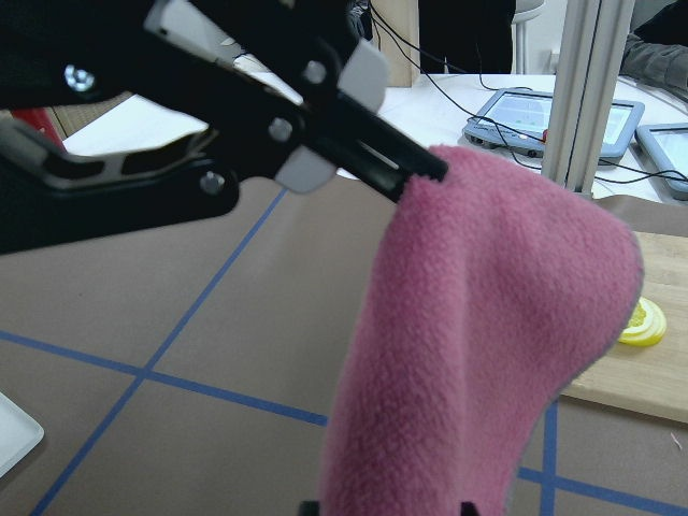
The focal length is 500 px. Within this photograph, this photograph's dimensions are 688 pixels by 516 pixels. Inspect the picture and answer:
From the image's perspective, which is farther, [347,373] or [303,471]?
[303,471]

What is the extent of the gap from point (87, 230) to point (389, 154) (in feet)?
0.262

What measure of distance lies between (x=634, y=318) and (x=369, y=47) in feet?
1.426

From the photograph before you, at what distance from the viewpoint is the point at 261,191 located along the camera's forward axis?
2.539 ft

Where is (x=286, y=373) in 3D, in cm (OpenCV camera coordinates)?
(-5.9, 11.8, 50.2)

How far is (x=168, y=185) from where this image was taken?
0.123m

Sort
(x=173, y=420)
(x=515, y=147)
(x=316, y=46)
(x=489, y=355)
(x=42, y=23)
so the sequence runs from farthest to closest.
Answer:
(x=515, y=147)
(x=173, y=420)
(x=489, y=355)
(x=316, y=46)
(x=42, y=23)

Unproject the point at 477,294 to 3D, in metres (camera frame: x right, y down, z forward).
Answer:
(0.038, 0.011, 0.142)

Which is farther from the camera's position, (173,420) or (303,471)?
(173,420)

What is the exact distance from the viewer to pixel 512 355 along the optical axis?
14.8 cm

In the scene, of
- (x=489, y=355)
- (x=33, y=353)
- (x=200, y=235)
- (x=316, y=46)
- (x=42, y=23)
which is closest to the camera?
(x=42, y=23)

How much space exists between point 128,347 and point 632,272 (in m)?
0.531

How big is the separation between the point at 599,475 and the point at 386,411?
0.347 meters

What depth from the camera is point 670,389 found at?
419mm

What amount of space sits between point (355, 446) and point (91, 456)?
1.397 ft

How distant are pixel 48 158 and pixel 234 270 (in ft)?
1.716

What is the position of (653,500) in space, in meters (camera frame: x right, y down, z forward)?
(0.230, 0.182, 0.369)

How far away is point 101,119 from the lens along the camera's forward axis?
1339 mm

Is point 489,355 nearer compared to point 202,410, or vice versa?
point 489,355

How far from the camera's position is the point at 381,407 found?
0.128m

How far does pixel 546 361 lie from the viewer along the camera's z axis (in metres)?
0.151

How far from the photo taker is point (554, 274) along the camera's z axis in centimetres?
14.4

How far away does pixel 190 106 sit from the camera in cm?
11.8
